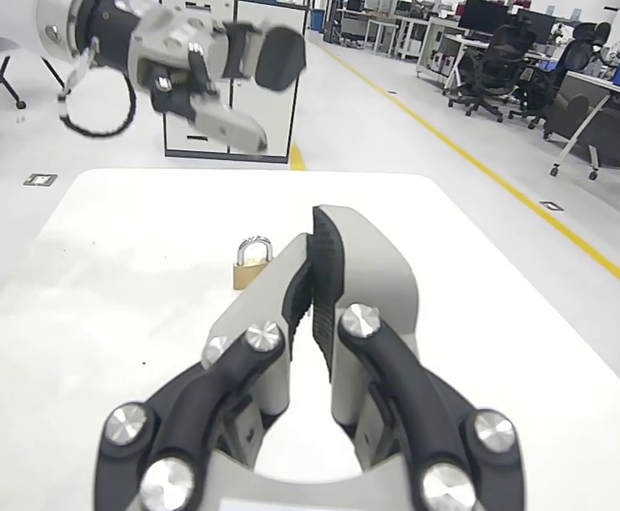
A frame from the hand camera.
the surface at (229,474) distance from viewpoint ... 7 cm
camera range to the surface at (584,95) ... 332 cm
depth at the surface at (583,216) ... 237 cm
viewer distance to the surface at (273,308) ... 10 cm
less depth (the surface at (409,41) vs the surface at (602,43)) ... the surface at (602,43)
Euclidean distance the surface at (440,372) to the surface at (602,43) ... 445 cm
